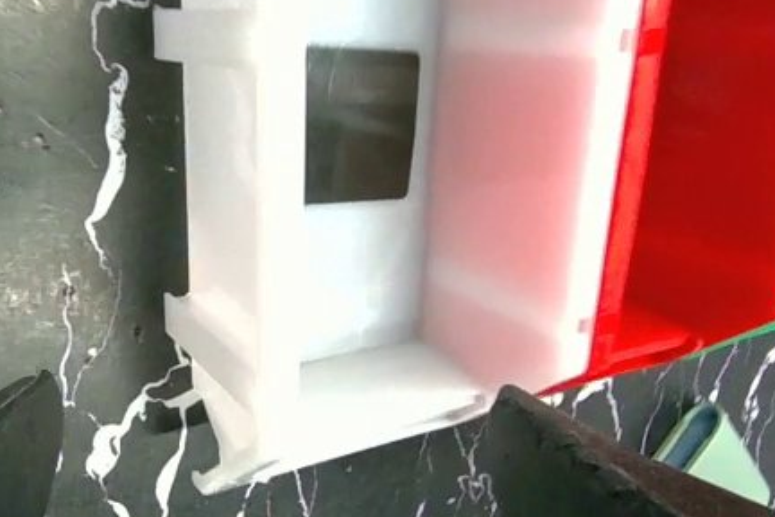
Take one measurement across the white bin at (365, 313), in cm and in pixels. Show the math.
Actual span ≈ 13.1 cm
Edges: (187, 173), (606, 219)
Span in the image = √((606 - 187)² + (219 - 173)²) = 422 px
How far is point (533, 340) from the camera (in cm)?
26.3
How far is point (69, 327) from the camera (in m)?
0.25
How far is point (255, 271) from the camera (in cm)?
19.9
